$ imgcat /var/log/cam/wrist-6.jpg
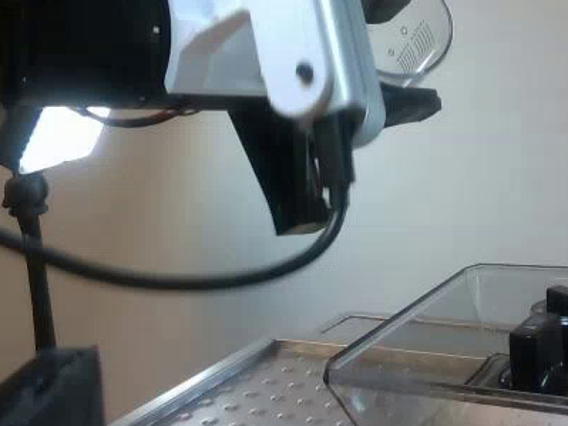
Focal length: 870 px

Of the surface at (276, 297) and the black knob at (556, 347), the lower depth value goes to the black knob at (556, 347).
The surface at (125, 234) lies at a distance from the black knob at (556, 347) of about 4.2 feet.
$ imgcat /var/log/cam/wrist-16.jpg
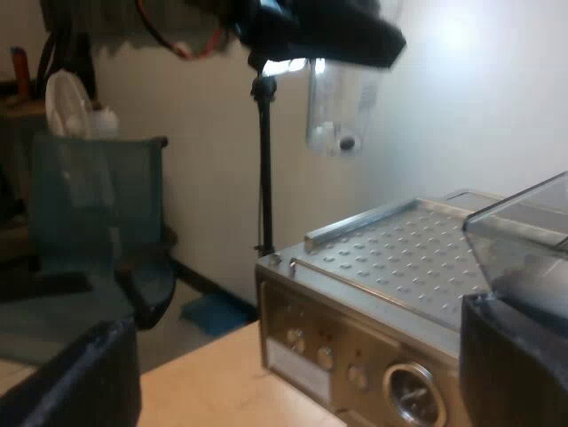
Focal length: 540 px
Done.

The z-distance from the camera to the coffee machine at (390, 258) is 1.3 feet.
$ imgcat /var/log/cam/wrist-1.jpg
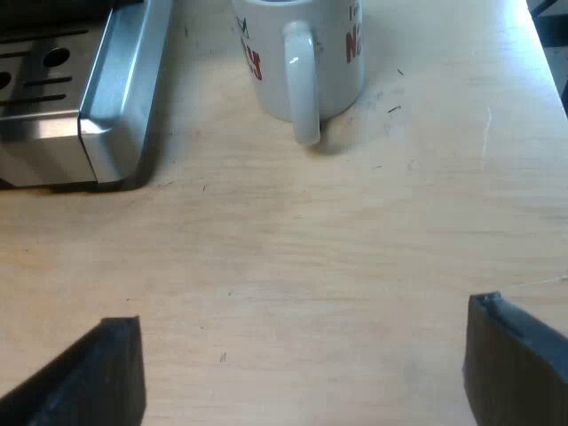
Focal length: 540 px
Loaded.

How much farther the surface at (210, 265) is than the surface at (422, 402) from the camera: 0.2 feet.
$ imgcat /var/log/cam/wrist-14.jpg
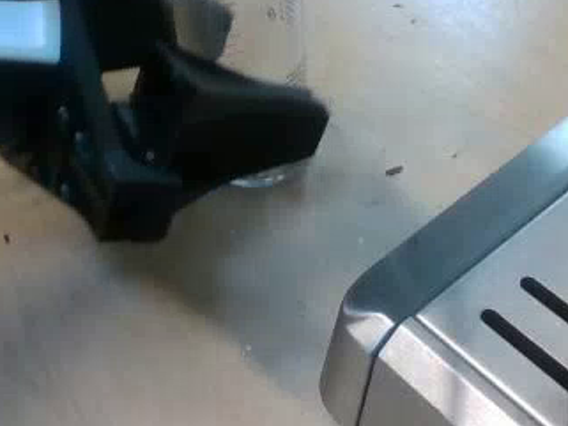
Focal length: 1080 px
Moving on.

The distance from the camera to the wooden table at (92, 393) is 1.2 feet.
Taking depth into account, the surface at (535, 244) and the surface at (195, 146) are 0.3 feet apart.
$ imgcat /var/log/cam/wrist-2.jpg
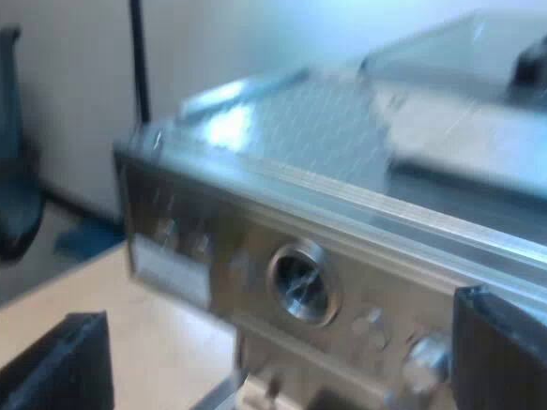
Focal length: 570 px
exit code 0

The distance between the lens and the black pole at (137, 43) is 4.0 feet.
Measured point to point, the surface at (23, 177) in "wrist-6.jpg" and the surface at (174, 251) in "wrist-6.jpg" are 1.1 feet apart.
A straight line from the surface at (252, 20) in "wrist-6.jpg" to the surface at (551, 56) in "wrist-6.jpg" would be 3.1 feet long.
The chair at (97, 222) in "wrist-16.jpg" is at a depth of 5.4 feet.
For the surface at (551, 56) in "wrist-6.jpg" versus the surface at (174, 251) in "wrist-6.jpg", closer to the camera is the surface at (551, 56) in "wrist-6.jpg".
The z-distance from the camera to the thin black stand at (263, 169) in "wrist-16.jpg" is 4.3 feet.
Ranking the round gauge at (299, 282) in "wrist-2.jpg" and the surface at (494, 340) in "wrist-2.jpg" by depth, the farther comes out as the round gauge at (299, 282) in "wrist-2.jpg".
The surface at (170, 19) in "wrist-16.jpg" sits 6.5 feet from the camera.
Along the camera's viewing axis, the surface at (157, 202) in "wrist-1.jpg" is 1.2 feet out.
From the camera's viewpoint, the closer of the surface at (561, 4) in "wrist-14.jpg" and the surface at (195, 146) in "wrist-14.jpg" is the surface at (195, 146) in "wrist-14.jpg".
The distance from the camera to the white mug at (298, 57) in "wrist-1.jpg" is 1.0 feet.
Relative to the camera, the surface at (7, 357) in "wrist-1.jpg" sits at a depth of 1.0 feet.
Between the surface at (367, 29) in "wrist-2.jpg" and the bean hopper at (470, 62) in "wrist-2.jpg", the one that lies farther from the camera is the surface at (367, 29) in "wrist-2.jpg".
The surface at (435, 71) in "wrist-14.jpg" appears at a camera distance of 1.4 feet.
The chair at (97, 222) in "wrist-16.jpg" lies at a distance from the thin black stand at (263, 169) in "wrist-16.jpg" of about 2.1 feet.
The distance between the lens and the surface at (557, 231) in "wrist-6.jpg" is 3.8 feet.
